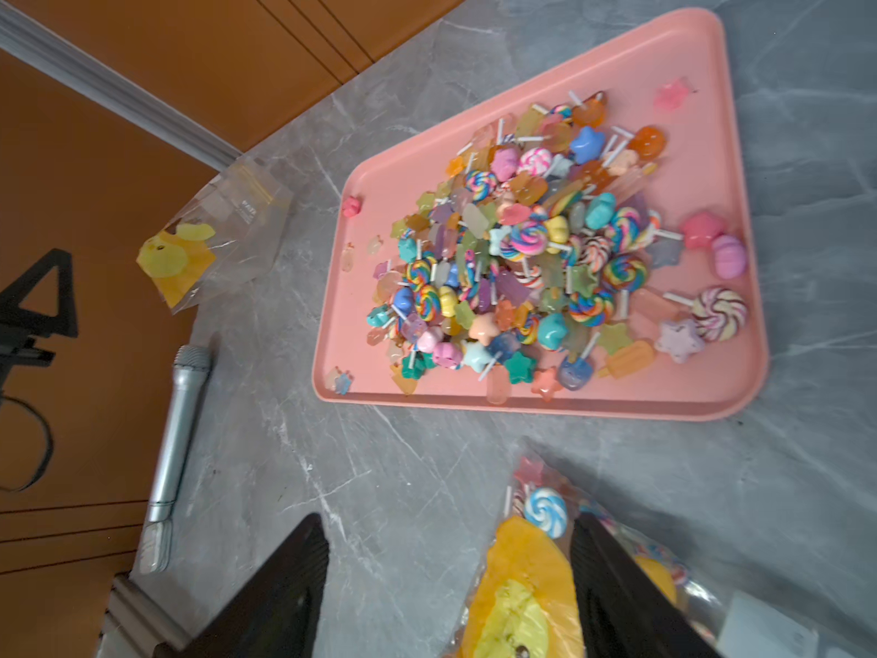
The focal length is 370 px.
> Operator question: is the candies at (532, 246) on the right of the gripper?
Yes.
> Which way to the pink tray at (733, 372) from the tool tip, left or right?
Right.
> How far forward along the gripper's pointing direction does the candies at (532, 246) sit relative to the gripper's fingertips, in cm?
17.8 cm.
> The pink tray at (733, 372): how far in front of the fingers, along the direction the hand points, in cm?
10.9 cm.
